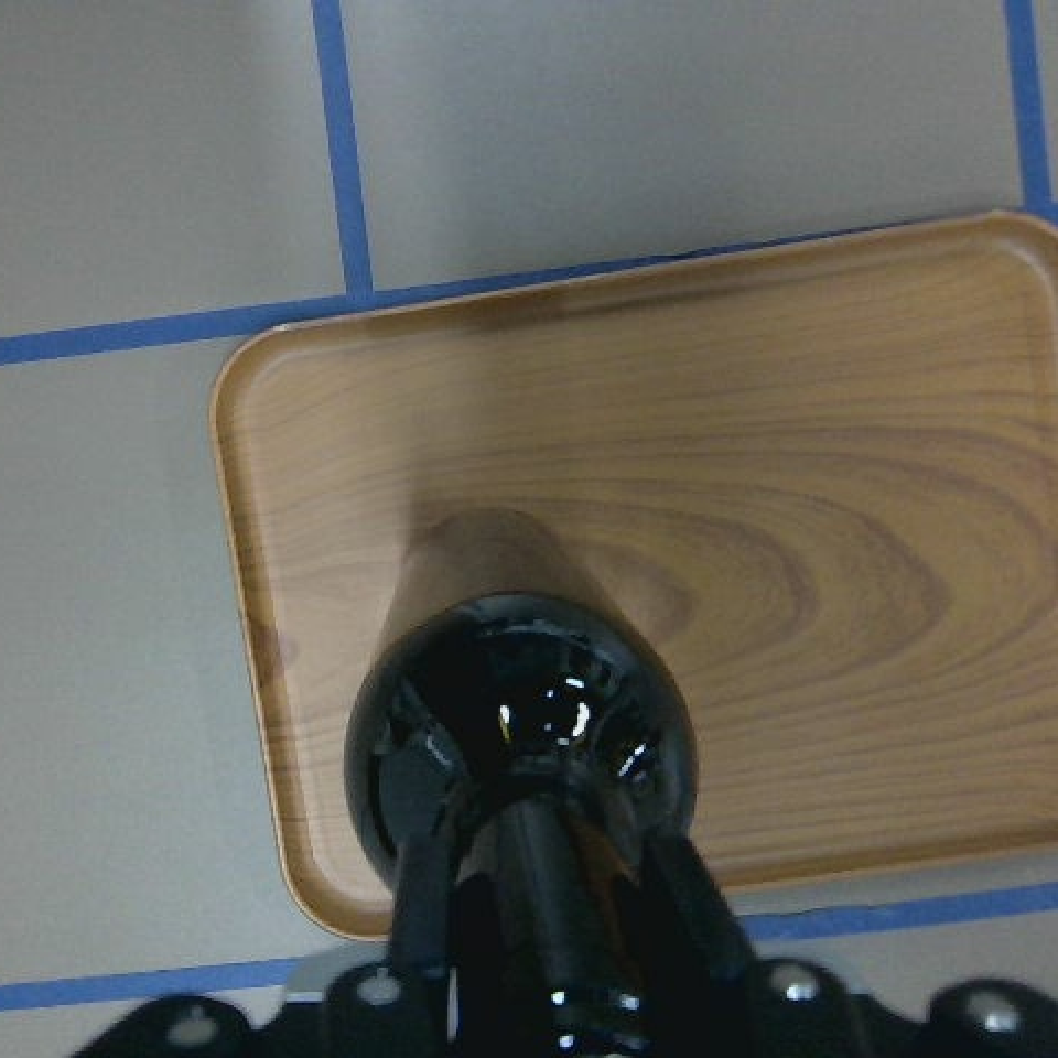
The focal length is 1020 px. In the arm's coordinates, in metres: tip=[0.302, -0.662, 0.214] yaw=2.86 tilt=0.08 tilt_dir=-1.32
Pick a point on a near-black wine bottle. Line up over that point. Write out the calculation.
Near-black wine bottle: at (519, 715)
Going straight down, the gripper lands at: (547, 898)
Offset right in the picture ≈ -0.004 m
Offset up in the picture ≈ 0.023 m
Picture right, in the arm's axes = (cos(yaw), sin(yaw)) = (cos(2.86), sin(2.86)) = (-0.961, 0.278)
Picture up, in the arm's axes = (-sin(yaw), cos(yaw)) = (-0.278, -0.961)
Move = offset right × picture right + offset up × picture up = -0.004 × (-0.961, 0.278) + 0.023 × (-0.278, -0.961) = (-0.003, -0.023) m
New position = tip + move = (0.302, -0.662) + (-0.003, -0.023) = (0.299, -0.685) m
Distance to move = √((-0.003)² + (-0.023)²) = 0.023 m
Lined up already (within 0.02 m)? 0.023 ≥ 0.02, so no
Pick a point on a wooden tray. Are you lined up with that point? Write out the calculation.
Wooden tray: at (860, 508)
Going straight down, the gripper lands at: (547, 898)
Offset right in the picture ≈ 0.119 m
Offset up in the picture ≈ 0.057 m
Picture right, in the arm's axes = (cos(yaw), sin(yaw)) = (cos(2.86), sin(2.86)) = (-0.961, 0.278)
Picture up, in the arm's axes = (-sin(yaw), cos(yaw)) = (-0.278, -0.961)
Move = offset right × picture right + offset up × picture up = 0.119 × (-0.961, 0.278) + 0.057 × (-0.278, -0.961) = (-0.130, -0.022) m
New position = tip + move = (0.302, -0.662) + (-0.130, -0.022) = (0.172, -0.684) m
Distance to move = √((-0.130)² + (-0.022)²) = 0.132 m
Lined up (within 0.02 m)? 0.132 ≥ 0.02, so no
